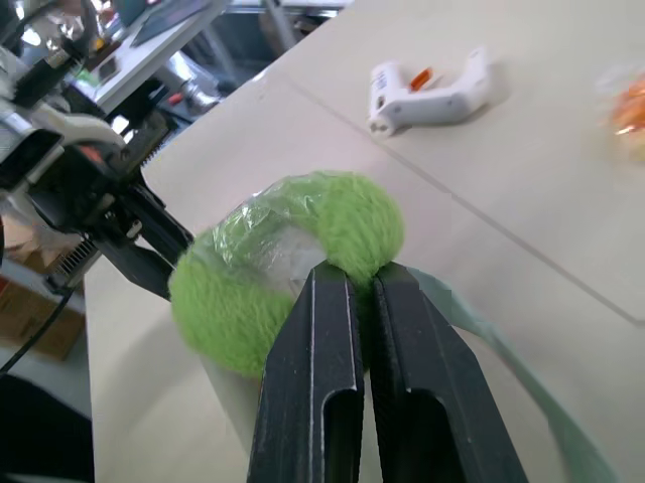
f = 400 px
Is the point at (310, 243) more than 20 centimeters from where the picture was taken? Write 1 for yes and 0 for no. 0
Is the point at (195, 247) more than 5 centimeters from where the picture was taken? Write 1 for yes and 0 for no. 1
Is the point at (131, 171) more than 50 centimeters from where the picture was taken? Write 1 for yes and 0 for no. 0
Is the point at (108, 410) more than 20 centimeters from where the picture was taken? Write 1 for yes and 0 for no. 1
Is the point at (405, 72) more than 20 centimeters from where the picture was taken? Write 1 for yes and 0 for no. 1
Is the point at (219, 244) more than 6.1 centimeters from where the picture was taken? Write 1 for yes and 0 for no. 1
